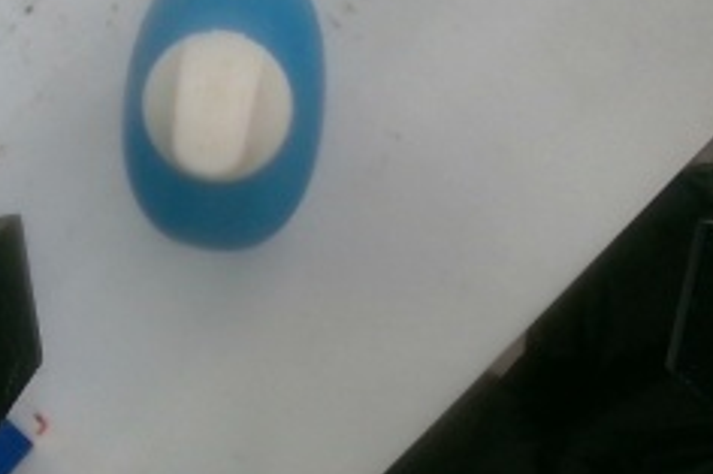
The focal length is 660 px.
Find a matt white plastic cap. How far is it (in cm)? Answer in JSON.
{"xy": [219, 89], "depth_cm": 13.5}
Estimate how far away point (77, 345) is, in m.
0.330
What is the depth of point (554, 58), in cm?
34.1
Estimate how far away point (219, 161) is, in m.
0.134
